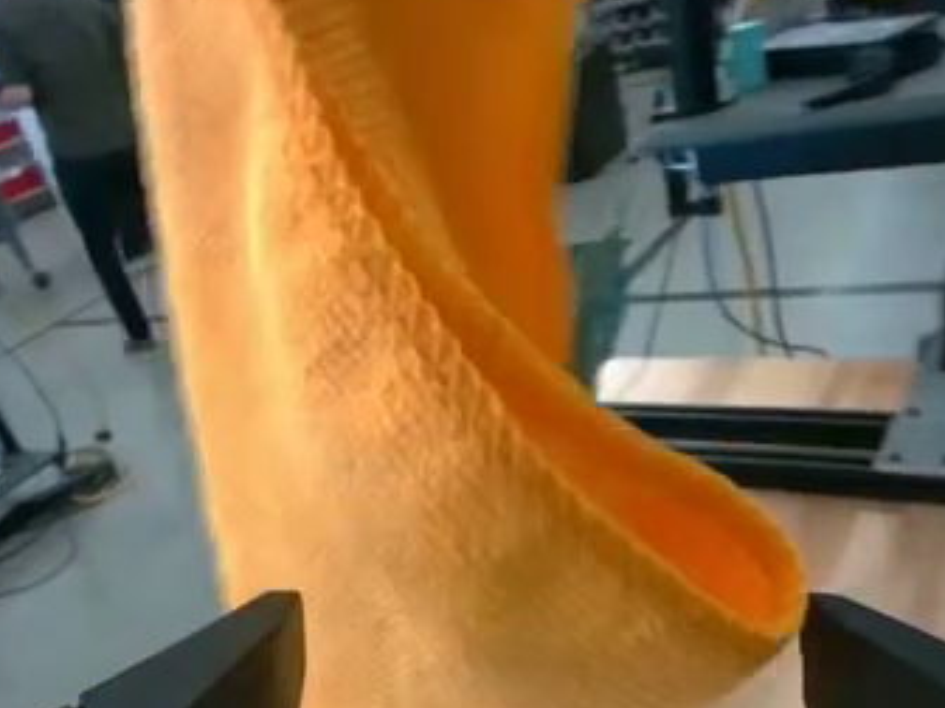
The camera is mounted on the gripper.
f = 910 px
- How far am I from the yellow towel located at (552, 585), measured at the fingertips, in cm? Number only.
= 0.8
